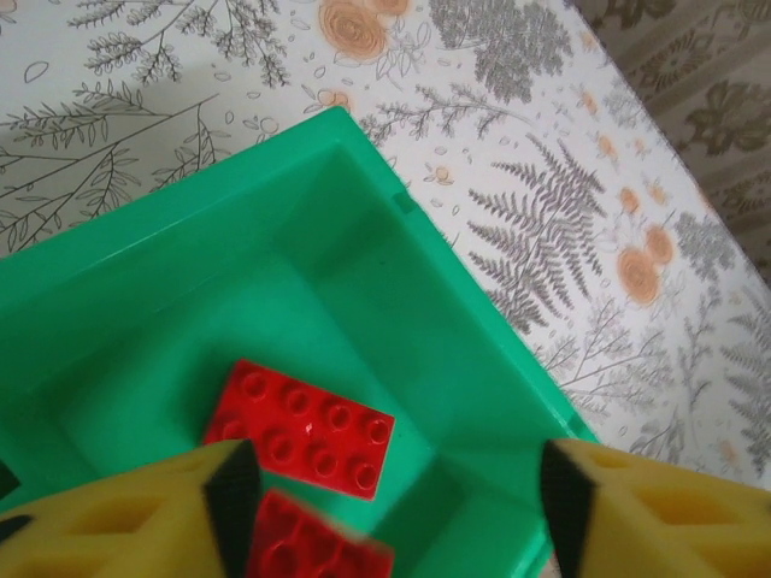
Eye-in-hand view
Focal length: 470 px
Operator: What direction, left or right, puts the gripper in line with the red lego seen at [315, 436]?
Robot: left
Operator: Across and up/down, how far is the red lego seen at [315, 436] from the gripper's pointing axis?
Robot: Left by 2.8 centimeters, then down by 4.5 centimeters
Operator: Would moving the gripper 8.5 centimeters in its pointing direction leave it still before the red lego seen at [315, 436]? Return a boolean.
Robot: False
